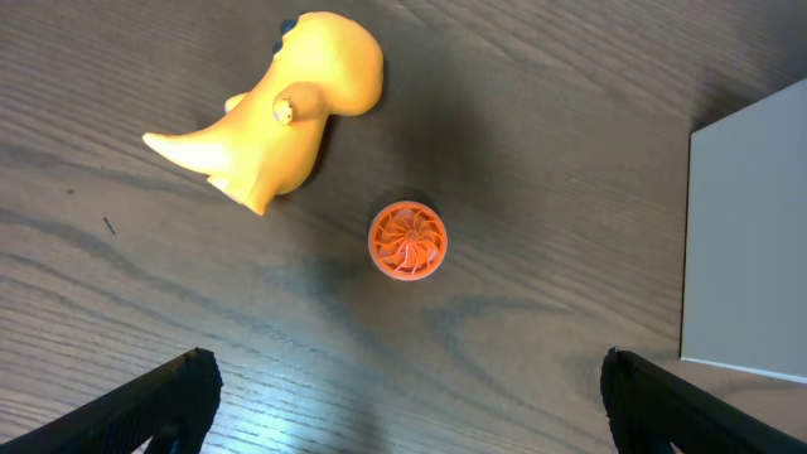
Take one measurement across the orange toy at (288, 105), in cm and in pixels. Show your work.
Actual size ≈ 13.0 cm
Endpoints: (205, 173), (372, 38)
Size in the image = √((372 − 205)² + (173 − 38)²) = 215 px
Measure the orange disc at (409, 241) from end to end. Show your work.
Actual size ≈ 5.1 cm
Endpoints: (368, 241), (447, 241)
Size in the image = 447 − 368 = 79 px
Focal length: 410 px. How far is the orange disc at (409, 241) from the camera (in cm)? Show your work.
Depth = focal length × actual size ÷ size in the image = 410 × 5.1 ÷ 79 = 26.5 cm
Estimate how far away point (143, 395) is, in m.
0.07
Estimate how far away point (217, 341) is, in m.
0.26
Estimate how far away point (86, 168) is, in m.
0.27
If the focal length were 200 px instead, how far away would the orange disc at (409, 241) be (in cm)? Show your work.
Depth = focal length × actual size ÷ size in the image = 200 × 5.1 ÷ 79 = 12.9 cm
